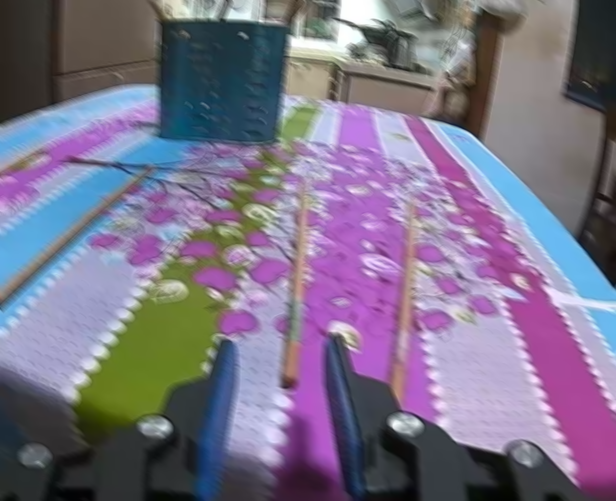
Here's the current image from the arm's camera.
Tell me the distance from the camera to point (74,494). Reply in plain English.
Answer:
Seen from the camera, point (74,494) lies at a depth of 5.8 cm.
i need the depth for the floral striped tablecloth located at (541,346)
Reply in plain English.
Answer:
The floral striped tablecloth located at (541,346) has a depth from the camera of 19.2 cm.
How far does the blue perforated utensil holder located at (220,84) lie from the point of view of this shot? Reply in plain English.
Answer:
Along the camera's viewing axis, the blue perforated utensil holder located at (220,84) is 40.2 cm out.
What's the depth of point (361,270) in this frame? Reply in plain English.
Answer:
The camera depth at point (361,270) is 23.8 cm.
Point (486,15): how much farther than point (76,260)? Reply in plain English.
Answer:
Point (486,15) sits deeper in the scene than point (76,260), by 108.8 cm.
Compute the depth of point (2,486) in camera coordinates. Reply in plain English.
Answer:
Point (2,486) lies at roughly 4.9 cm from the camera.
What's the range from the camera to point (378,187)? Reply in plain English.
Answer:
Point (378,187) sits 36.9 cm from the camera.
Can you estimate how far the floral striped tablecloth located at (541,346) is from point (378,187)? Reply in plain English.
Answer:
The Euclidean distance from point (378,187) to the floral striped tablecloth located at (541,346) measures 21.9 cm.
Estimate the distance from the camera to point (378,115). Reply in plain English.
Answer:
In this image, the depth of point (378,115) is roughly 73.0 cm.
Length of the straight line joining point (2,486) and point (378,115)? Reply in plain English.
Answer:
Measured point to point, point (2,486) and point (378,115) are 77.0 cm apart.
